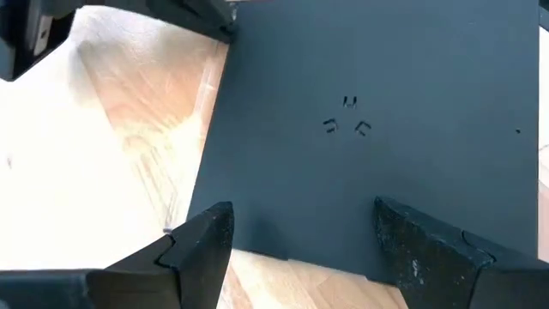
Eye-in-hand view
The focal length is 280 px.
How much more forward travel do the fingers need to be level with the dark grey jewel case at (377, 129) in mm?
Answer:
22 millimetres
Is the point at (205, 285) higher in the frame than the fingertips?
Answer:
no
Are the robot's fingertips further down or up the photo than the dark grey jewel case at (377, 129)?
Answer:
down
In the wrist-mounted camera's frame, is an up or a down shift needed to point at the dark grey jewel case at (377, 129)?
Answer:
up
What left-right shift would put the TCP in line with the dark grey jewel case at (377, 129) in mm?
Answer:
right 34 millimetres
